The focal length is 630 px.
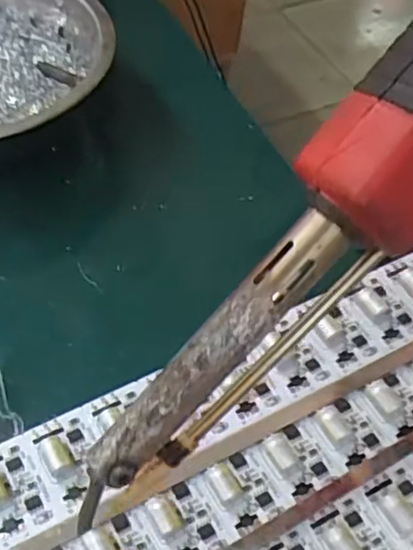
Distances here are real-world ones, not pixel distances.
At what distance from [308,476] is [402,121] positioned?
12.5cm

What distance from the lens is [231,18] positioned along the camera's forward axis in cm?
105.9

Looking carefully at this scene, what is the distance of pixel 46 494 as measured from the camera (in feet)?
0.65

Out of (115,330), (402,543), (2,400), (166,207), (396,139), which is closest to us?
(396,139)

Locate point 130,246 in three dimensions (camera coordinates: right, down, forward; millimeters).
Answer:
(-33, -12, 274)

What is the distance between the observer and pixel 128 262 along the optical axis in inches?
10.59

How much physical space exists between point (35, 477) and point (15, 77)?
0.641 ft

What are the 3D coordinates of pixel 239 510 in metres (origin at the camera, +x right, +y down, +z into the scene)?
(0.011, 0.078, 0.201)

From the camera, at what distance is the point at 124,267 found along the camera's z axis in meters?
0.27

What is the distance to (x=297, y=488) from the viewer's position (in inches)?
8.19

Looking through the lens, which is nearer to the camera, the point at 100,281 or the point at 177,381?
the point at 177,381

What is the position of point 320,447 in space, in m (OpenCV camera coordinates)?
(0.040, 0.061, 0.219)

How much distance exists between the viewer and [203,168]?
1.011 feet

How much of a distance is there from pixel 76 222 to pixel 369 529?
0.17 metres

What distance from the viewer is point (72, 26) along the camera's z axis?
12.68 inches

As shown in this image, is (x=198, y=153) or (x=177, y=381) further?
(x=198, y=153)

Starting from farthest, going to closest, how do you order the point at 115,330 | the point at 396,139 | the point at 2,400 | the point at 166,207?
1. the point at 166,207
2. the point at 115,330
3. the point at 2,400
4. the point at 396,139

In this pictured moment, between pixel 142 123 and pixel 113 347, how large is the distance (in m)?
0.13

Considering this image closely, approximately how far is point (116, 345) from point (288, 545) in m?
0.10

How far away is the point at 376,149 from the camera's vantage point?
0.14 meters

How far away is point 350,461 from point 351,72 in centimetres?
165.6

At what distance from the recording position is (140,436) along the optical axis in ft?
0.50

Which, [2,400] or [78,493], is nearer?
[78,493]
